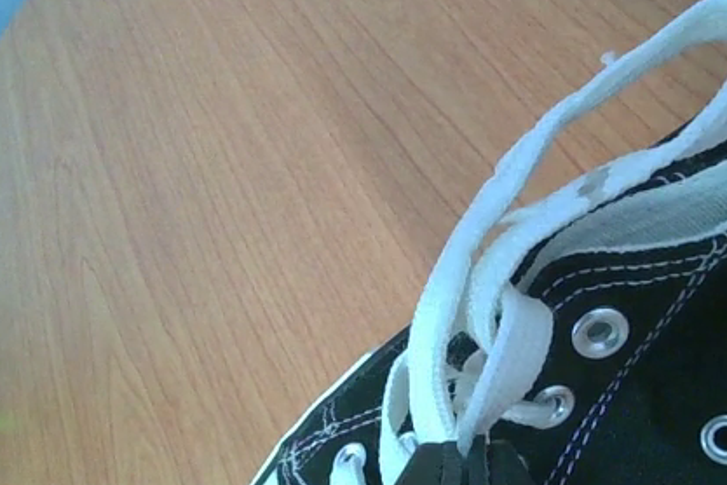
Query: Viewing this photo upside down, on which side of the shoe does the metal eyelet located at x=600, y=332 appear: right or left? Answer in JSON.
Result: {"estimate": "right"}
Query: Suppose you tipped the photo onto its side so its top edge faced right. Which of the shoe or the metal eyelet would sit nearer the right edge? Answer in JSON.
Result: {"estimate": "the shoe"}
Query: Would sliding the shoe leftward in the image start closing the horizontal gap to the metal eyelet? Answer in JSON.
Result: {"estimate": "yes"}
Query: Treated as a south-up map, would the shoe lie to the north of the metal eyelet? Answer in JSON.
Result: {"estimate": "no"}
